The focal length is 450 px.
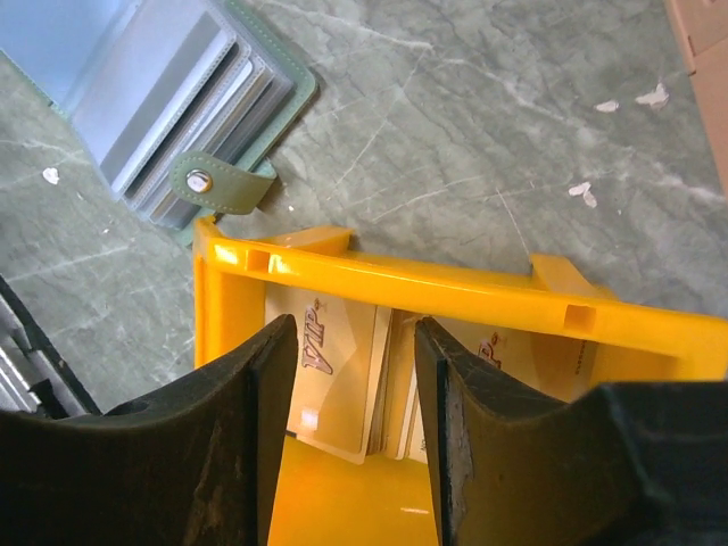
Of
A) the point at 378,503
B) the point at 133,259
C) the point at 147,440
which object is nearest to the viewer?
the point at 147,440

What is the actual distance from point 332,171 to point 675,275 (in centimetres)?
14.7

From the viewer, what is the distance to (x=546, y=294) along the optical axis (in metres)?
0.113

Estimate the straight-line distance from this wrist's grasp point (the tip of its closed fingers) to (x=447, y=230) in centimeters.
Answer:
6.5

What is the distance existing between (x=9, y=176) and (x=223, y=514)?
0.860ft

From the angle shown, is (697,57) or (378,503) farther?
(378,503)

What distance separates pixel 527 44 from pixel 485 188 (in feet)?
0.185

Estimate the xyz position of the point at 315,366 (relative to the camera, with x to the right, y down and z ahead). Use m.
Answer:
(-0.025, 0.043, 0.200)

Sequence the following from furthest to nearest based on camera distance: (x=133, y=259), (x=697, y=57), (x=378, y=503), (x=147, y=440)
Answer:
(x=133, y=259) → (x=378, y=503) → (x=697, y=57) → (x=147, y=440)

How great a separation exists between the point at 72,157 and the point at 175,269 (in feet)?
0.268

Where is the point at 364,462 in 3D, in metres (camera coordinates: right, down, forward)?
(-0.004, 0.087, 0.202)

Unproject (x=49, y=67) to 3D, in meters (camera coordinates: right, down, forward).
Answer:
(-0.158, -0.099, 0.216)

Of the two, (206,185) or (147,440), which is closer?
(147,440)

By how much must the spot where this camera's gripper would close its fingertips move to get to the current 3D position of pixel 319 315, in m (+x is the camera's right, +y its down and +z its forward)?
(-0.020, 0.003, 0.045)

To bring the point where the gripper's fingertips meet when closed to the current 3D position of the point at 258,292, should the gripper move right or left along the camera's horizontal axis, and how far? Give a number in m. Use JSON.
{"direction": "left", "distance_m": 0.046}

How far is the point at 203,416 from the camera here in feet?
0.236

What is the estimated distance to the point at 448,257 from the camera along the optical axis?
0.195m

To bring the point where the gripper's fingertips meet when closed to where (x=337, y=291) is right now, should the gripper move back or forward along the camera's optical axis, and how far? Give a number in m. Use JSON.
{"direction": "back", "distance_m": 0.024}

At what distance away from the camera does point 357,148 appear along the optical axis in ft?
0.641

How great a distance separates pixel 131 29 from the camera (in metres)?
0.193

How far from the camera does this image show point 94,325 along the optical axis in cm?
25.1

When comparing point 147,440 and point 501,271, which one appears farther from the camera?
point 501,271

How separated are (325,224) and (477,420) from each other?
15.1cm

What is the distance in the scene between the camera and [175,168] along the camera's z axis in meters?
0.177

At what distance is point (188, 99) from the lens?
0.587ft

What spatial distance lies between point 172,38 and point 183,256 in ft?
0.329

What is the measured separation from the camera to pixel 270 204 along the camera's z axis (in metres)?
0.210
